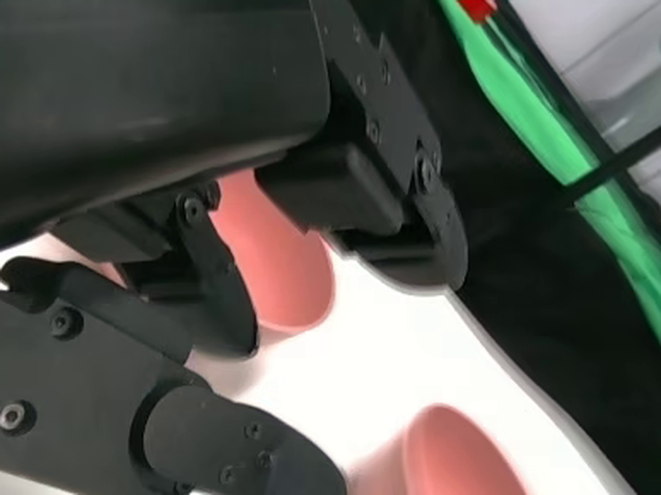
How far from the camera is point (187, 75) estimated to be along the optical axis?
0.07 metres

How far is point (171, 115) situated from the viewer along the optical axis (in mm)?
74

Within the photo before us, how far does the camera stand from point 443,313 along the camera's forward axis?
55.1 centimetres

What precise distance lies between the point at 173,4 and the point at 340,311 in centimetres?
34.7

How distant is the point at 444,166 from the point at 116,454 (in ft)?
2.85

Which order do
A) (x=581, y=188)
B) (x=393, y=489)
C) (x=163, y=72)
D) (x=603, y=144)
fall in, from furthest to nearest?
1. (x=603, y=144)
2. (x=581, y=188)
3. (x=393, y=489)
4. (x=163, y=72)

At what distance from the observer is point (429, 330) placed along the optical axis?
0.51 metres

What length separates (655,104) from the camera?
1745mm

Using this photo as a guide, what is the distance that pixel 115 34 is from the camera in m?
0.07

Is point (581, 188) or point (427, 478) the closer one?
point (427, 478)

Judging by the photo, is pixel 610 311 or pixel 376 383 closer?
pixel 376 383

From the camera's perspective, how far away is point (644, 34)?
1979mm

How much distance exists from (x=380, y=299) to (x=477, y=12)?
0.59 meters

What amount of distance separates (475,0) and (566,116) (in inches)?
16.11

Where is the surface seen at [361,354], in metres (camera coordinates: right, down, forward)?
(0.018, 0.064, 0.403)

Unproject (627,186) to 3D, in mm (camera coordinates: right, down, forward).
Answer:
(529, -107, 1206)

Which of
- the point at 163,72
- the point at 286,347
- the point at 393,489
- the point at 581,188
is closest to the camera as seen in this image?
the point at 163,72

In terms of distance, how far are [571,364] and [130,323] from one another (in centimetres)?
93.8

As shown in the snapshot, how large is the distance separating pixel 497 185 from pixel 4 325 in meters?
0.89

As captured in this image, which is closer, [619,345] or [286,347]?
[286,347]

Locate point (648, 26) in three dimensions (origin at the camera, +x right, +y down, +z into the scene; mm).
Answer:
(910, -632, 1969)

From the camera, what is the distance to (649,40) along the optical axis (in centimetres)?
198.2

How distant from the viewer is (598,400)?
0.95 metres
